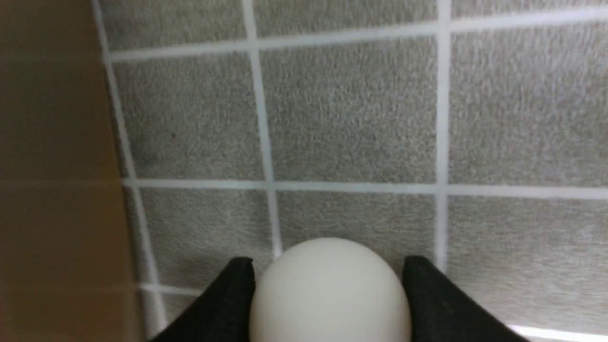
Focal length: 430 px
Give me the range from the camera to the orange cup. no orange cup in view
How far is the point at (366, 128) from where the picture was taken? 0.112 m
Locate a ball and estimate the distance from the camera (meters). (330, 289), 0.092 m
